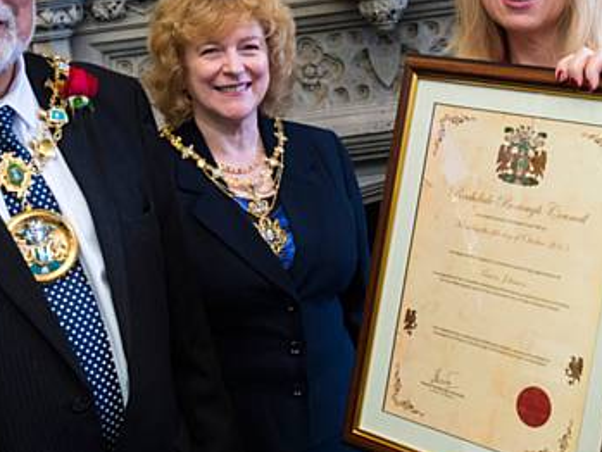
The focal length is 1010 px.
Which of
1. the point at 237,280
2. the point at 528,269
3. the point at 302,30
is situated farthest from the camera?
the point at 302,30

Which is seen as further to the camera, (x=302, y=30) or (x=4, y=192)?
(x=302, y=30)

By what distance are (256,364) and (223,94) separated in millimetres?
532

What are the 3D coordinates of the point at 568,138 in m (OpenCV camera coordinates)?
(0.33, -0.11, 1.27)

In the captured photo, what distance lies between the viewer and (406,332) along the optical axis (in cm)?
142

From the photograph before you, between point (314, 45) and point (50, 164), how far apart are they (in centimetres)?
214

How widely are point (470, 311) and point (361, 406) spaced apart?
0.24 meters

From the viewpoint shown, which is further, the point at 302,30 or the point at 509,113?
the point at 302,30

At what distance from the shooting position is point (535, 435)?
1.30 m

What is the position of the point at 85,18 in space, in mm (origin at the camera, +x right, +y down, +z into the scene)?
(-720, -695, 3353)

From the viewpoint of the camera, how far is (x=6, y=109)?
4.57ft

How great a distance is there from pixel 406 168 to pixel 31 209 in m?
0.52

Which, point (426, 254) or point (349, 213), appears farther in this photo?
point (349, 213)

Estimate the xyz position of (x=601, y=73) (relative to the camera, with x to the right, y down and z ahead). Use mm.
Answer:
(365, -186, 1236)

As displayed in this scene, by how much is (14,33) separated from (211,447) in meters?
0.72

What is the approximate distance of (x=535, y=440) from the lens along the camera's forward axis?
4.26ft

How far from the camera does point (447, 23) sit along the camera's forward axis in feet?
11.3

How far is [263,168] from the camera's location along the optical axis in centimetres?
202

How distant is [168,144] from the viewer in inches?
78.7

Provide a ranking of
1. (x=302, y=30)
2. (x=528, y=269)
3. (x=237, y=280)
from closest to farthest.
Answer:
1. (x=528, y=269)
2. (x=237, y=280)
3. (x=302, y=30)

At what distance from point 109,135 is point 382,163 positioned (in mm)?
2125

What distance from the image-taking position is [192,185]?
6.30 feet

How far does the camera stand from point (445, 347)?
1377 millimetres
